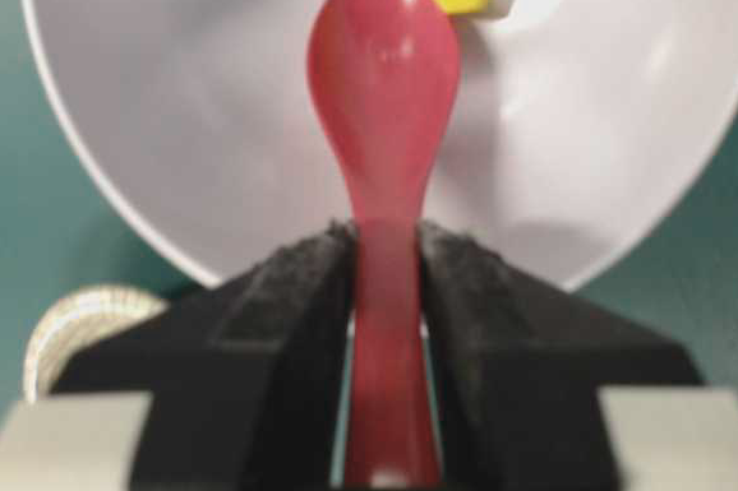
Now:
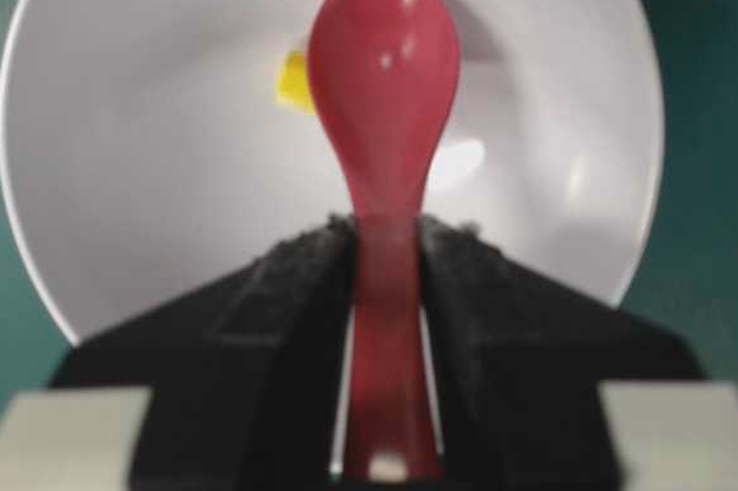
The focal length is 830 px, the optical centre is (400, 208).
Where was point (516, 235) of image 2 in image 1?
[577, 97]
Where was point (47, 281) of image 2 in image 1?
[70, 110]
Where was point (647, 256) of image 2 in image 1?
hidden
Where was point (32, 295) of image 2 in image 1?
[52, 131]
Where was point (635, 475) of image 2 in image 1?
on the gripper
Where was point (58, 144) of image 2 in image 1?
out of view
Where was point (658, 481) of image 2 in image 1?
on the gripper
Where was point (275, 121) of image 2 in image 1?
out of view
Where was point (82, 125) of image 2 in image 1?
out of view
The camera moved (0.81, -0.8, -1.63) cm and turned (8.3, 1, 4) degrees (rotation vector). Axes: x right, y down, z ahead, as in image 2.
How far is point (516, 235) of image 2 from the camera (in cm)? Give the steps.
Match in image 1: (577, 97)
Lens distortion: small
Without the rotation = (577, 97) rotated by (-8.3, -1, -4) degrees = (556, 207)
Disparity in x = 556 − 516 = 40 px
Pixels from centre = 556 − 400 = 156 px
Depth = (focal length × move right − pixels from centre × move ahead) / disparity = (830 × 0.81 − 156 × (-1.63)) / 40 = (672.3 − (-254.28)) / 40 = 926.58 / 40 = 23.2 cm
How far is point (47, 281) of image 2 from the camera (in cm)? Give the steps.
Match in image 1: (70, 110)
Lens distortion: small
Without the rotation = (70, 110) rotated by (-8.3, -1, -4) degrees = (53, 254)
Disparity in y = 254 − 281 = -27 px
Pixels from centre = 254 − 208 = 46 px
Depth = (focal length × move down − pixels from centre × move ahead) / disparity = (830 × (-0.8) − 46 × (-1.63)) / (-27) = (-664 − (-74.98)) / (-27) = -589.02 / (-27) = 21.8 cm
